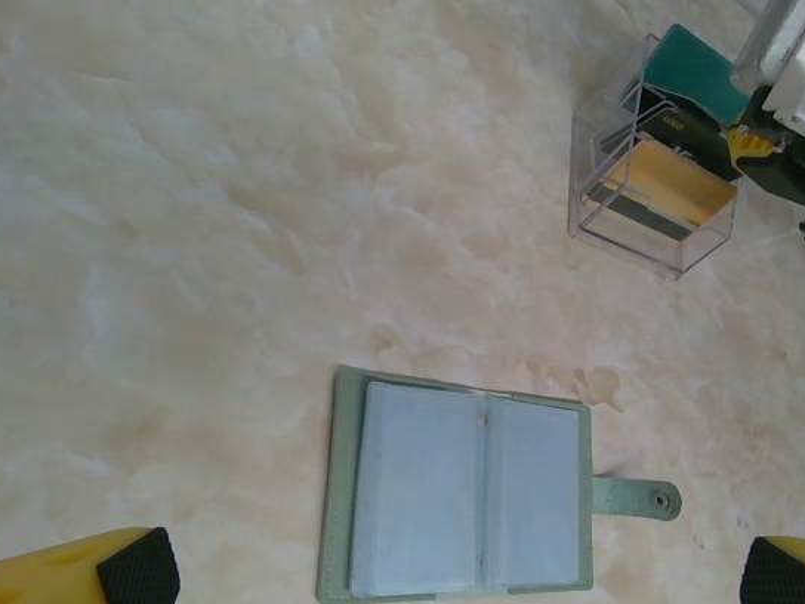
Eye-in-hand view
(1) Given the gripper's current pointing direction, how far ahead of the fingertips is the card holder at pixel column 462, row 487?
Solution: 16.3 centimetres.
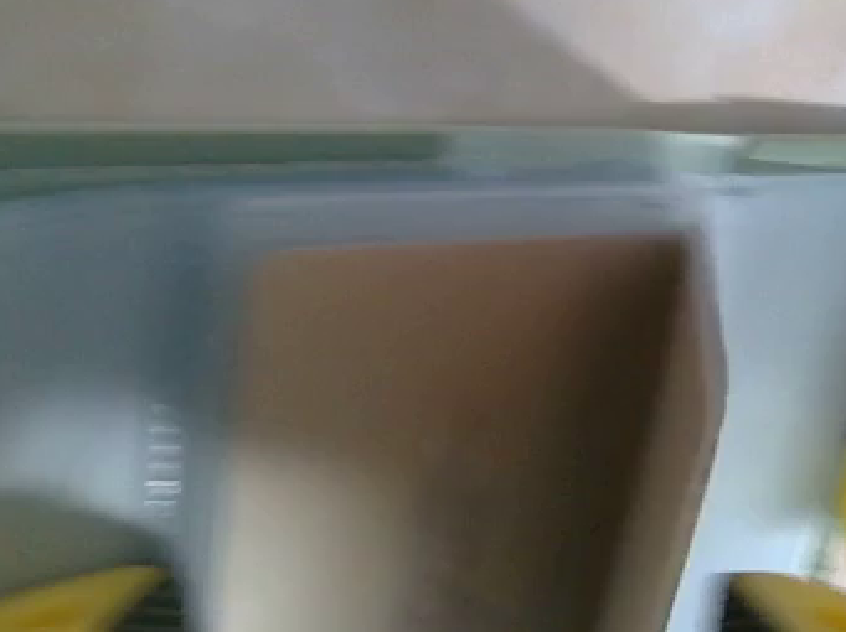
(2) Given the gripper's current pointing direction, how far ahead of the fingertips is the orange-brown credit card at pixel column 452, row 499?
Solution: 2.0 centimetres.
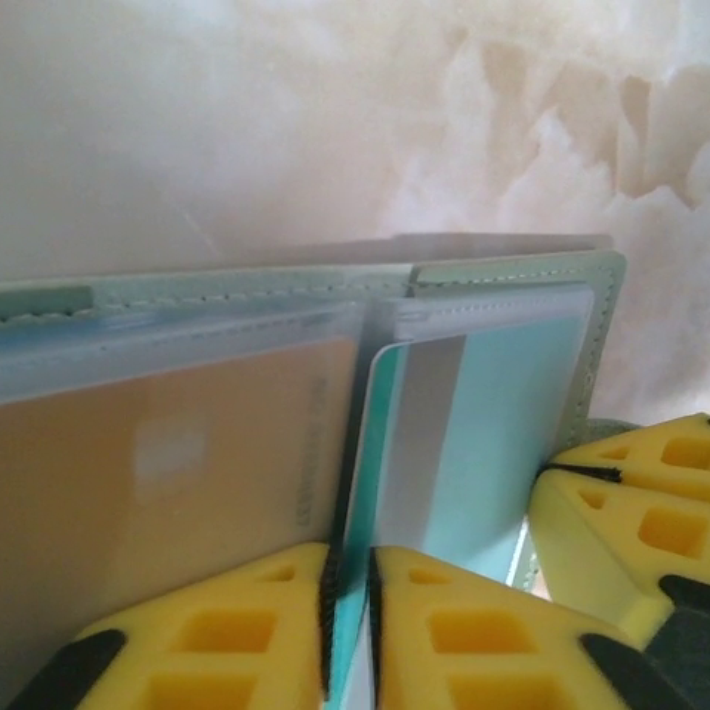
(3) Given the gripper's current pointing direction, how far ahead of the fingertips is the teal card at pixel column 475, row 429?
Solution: 1.9 centimetres.
